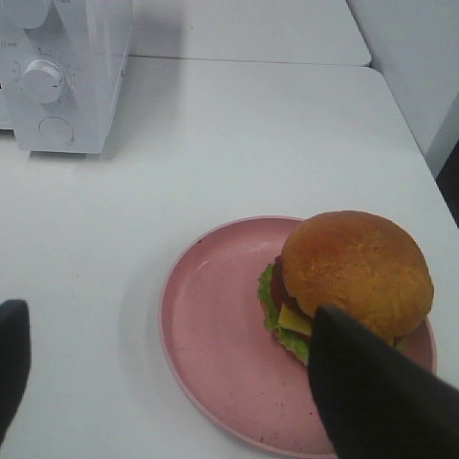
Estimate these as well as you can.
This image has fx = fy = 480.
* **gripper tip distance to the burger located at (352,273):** 8.7 in
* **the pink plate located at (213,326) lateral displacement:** 1.4 in right
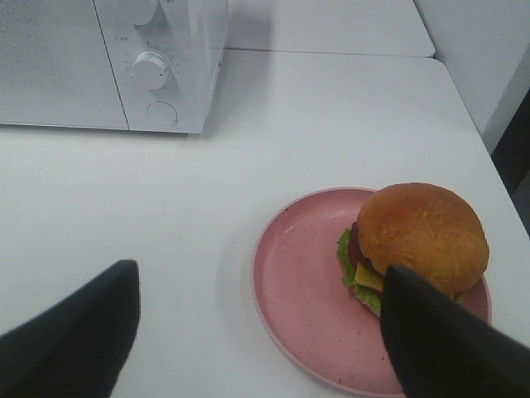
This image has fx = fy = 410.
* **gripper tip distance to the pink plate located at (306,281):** 10.5 in
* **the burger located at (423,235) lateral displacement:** 4.7 in right
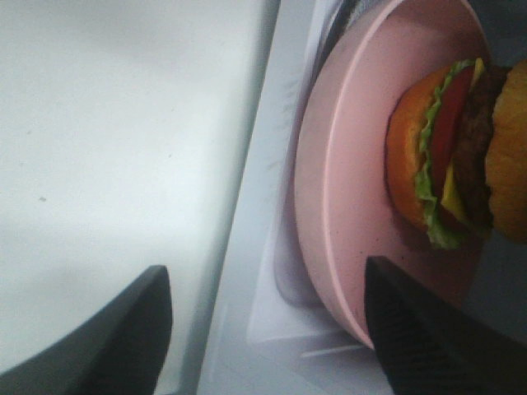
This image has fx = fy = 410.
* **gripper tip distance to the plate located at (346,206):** 5.6 in
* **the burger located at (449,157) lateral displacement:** 4.3 in right
